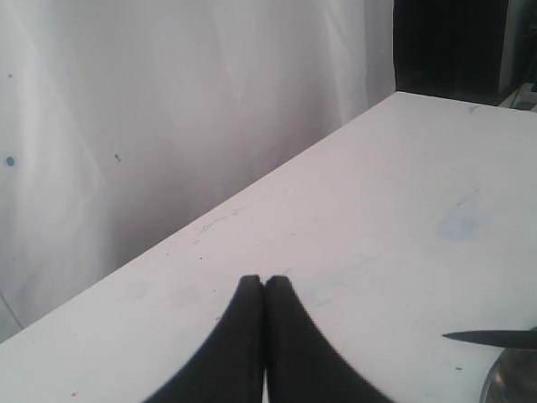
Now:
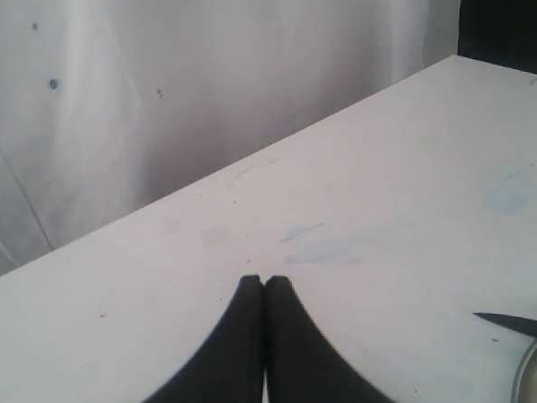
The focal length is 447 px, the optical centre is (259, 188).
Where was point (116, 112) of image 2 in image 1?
[77, 181]
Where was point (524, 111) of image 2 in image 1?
[465, 138]
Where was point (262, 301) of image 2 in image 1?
on the gripper
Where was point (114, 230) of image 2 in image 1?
[82, 300]
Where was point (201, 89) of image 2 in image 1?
[160, 150]
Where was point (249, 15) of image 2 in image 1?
[199, 77]
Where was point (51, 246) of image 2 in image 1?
[20, 326]
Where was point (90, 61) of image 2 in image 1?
[46, 136]
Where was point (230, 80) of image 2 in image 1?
[187, 138]
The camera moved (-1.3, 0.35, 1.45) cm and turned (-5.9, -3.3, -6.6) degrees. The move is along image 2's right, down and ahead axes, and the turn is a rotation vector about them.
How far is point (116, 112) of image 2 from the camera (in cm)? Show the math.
Same point in image 1: (77, 181)
Lens distortion: small
Corrected for the turn = (77, 181) rotated by (5.9, 3.3, 6.6) degrees = (109, 116)
Parallax in x = 109 - 116 = -7 px, too small to triangulate
Depth by eye: about 52.8 cm
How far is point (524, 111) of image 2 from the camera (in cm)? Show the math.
Same point in image 1: (465, 138)
Lens distortion: small
Corrected for the turn = (465, 138) rotated by (5.9, 3.3, 6.6) degrees = (508, 115)
Parallax in x = 508 - 524 = -16 px
Pixels from centre = 508 - 259 = 249 px
Depth = (focal length * move right - pixels from centre * move ahead) / parallax = (447 * (-1.3) - 249 * 1.45) / (-16) = (-581.1 - 361.05) / (-16) = -942.15 / (-16) = 58.9 cm
